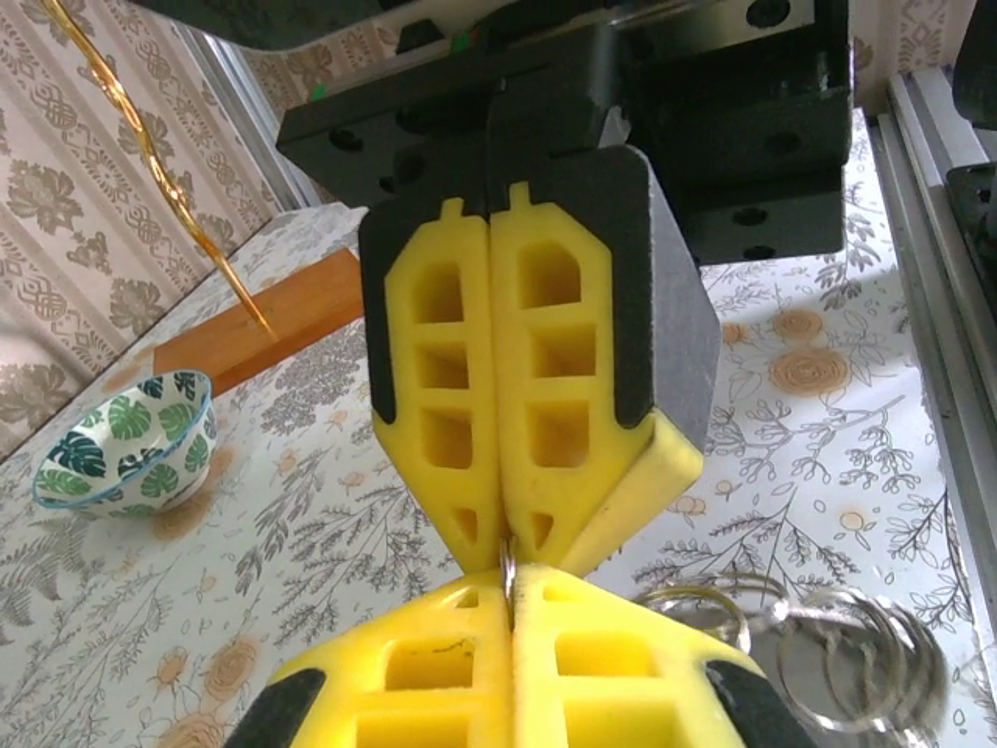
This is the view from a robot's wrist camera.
* **the green patterned bowl physical width:** 0.117 m
* **depth reading for the green patterned bowl:** 0.450 m
